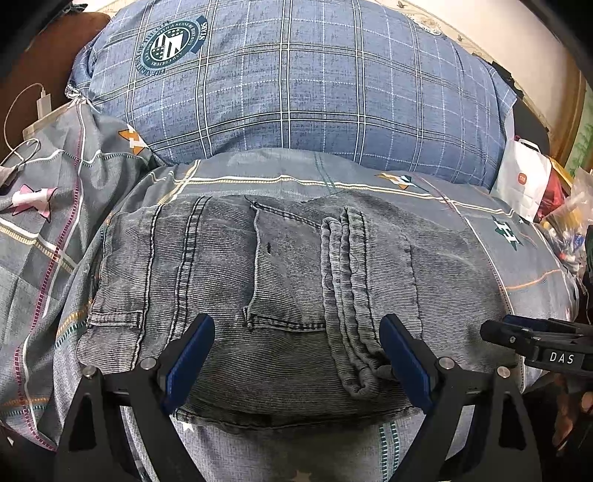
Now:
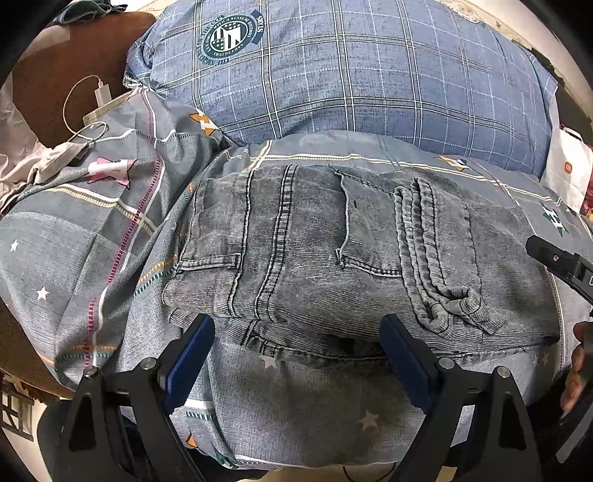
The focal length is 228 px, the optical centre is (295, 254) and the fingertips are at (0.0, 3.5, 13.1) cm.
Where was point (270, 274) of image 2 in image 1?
[172, 337]
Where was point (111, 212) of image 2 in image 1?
[31, 250]
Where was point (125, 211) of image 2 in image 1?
[45, 249]
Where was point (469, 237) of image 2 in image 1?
[410, 272]
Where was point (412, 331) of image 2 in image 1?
[335, 401]
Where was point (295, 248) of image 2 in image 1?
[198, 306]
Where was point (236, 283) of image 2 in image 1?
[138, 347]
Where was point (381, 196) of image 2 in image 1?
[305, 231]
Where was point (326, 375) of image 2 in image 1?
[247, 439]
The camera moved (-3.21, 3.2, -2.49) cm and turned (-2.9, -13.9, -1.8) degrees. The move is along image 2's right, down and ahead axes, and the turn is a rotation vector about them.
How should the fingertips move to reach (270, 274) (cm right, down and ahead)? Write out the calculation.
In image 1: (172, 337)
Lens distortion: too large to triangulate
Depth ≈ 17.9 cm
Right of the camera = (x − centre x) × depth ÷ focal length = (270 − 295) × 17.9 ÷ 228 = -2.0 cm
Down from the camera = (y − centre y) × depth ÷ focal length = (274 − 254) × 17.9 ÷ 228 = 1.6 cm
From the fingertips = (right, down, depth) − fingertips = (-2.0, 1.6, 17.9) − (0.0, 3.5, 13.1) = (-2.0, -1.9, 4.8) cm
Is that point where the fingertips would close? no
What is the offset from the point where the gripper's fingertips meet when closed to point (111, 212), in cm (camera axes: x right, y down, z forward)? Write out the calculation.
In image 1: (31, 250)
Lens distortion: too large to triangulate
Depth ≈ 21.0 cm
Right of the camera ≈ -22.7 cm
Down from the camera ≈ -5.2 cm
From the fingertips = (right, down, depth) − fingertips = (-22.7, -5.2, 21.0) − (0.0, 3.5, 13.1) = (-22.7, -8.7, 7.9) cm
Is that point where the fingertips would close? no
